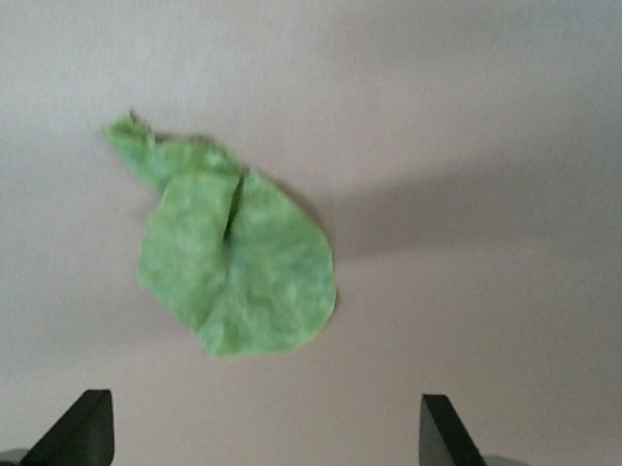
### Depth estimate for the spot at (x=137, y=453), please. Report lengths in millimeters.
329 millimeters

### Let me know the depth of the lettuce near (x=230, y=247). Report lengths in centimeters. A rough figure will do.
27 centimeters

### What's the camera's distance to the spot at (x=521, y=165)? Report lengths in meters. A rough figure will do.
0.26 meters

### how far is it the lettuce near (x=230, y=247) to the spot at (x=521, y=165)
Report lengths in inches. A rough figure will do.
6 inches

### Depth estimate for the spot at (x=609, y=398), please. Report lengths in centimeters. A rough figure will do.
30 centimeters

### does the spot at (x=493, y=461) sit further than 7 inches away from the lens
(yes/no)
yes

